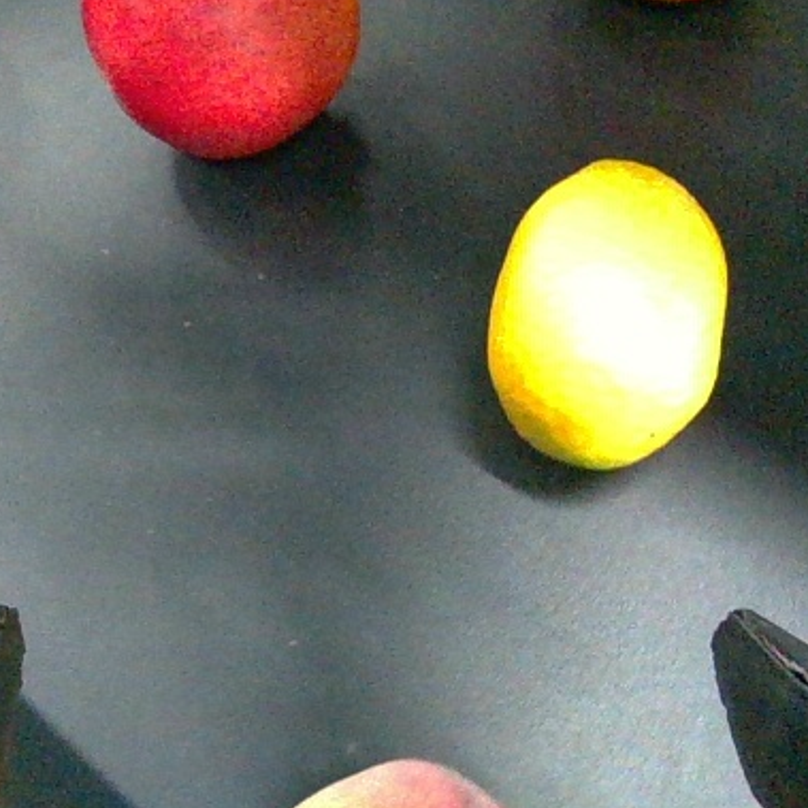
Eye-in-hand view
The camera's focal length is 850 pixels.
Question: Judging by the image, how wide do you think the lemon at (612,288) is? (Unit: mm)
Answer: About 52 millimetres

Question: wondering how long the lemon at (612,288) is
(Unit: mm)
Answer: About 76 millimetres

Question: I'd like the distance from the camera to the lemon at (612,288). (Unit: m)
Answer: About 0.191 metres

